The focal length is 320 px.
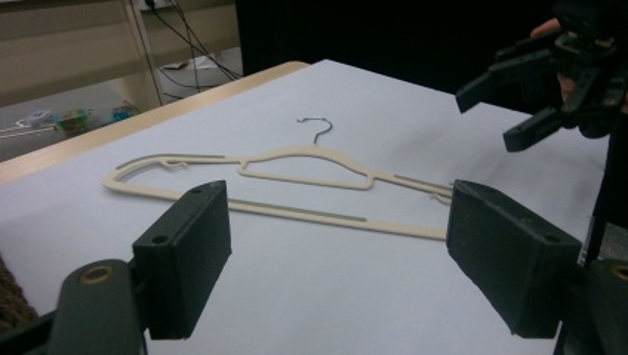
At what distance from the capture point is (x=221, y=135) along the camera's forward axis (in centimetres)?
43.6

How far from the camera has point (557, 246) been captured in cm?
6.6

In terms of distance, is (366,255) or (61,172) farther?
(61,172)

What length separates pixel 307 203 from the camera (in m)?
0.33

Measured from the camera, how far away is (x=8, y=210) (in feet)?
1.05

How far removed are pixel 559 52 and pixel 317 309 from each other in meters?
0.30

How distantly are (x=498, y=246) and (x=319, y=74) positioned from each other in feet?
1.89

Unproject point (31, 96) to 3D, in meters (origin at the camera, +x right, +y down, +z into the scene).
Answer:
(-1.155, -0.331, 1.303)

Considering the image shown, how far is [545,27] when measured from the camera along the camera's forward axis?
0.30 meters

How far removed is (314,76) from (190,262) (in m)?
0.58

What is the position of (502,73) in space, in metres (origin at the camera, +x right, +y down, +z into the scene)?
(0.179, -0.099, 0.303)

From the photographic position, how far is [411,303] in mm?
243

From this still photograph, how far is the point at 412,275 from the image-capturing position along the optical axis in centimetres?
26.3

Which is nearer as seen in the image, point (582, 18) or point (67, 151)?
point (582, 18)

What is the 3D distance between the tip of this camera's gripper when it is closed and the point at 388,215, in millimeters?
216

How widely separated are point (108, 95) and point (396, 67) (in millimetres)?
1819

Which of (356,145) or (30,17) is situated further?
(30,17)

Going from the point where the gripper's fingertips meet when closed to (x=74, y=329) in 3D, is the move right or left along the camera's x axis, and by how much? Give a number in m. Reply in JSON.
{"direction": "left", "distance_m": 0.046}

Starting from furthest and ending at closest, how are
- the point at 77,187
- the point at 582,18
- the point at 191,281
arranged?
1. the point at 77,187
2. the point at 582,18
3. the point at 191,281

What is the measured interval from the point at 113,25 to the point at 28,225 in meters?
1.42

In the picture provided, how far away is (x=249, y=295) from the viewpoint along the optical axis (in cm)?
24.8

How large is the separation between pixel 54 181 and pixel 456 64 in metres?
1.01

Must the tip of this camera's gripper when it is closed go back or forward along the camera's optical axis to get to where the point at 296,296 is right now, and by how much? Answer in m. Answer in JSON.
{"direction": "forward", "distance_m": 0.134}

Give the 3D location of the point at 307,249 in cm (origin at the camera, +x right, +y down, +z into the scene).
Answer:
(-0.6, 6.3, 28.4)

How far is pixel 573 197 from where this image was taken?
0.34 meters

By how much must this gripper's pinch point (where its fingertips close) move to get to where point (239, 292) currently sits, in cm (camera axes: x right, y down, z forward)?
(-6.8, 8.2, 13.6)

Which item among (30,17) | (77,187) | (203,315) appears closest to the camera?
(203,315)
